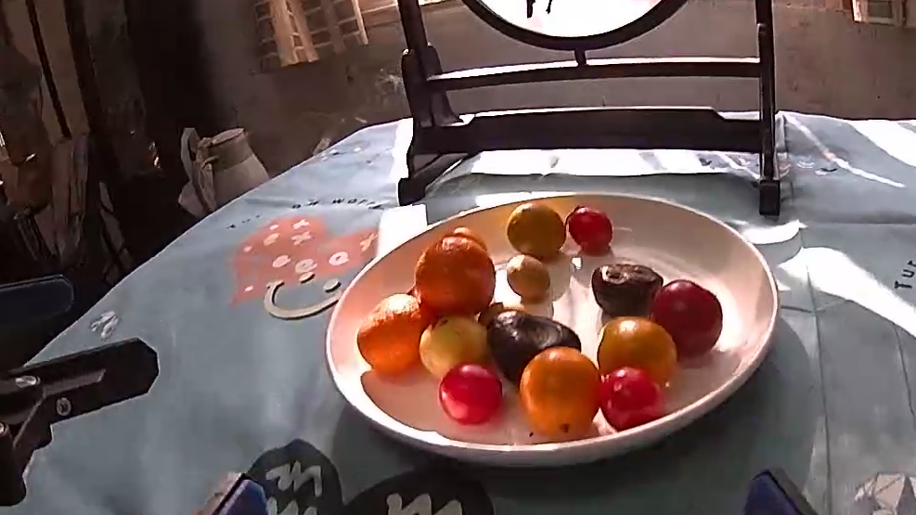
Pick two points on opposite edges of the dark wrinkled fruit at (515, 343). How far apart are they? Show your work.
True span ≈ 3.8 cm
Edges: (492, 356), (556, 321)
Span in the image = √((556 - 492)² + (356 - 321)²) = 73 px
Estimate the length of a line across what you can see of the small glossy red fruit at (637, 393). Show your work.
True span ≈ 2.6 cm
Edges: (600, 406), (659, 386)
Span in the image = √((659 - 600)² + (406 - 386)²) = 62 px
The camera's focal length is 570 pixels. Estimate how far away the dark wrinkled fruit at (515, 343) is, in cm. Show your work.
Depth = focal length · true span / span in the image = 570 · 3.8 / 73 = 29.7 cm
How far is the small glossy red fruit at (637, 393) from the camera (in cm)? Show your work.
Depth = focal length · true span / span in the image = 570 · 2.6 / 62 = 23.9 cm
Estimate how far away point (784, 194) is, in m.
0.44
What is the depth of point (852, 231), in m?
0.36
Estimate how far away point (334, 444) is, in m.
0.29
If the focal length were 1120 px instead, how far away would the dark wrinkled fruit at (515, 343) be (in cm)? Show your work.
Depth = focal length · true span / span in the image = 1120 · 3.8 / 73 = 58.3 cm
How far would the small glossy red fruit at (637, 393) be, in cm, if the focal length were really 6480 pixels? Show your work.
Depth = focal length · true span / span in the image = 6480 · 2.6 / 62 = 271.7 cm
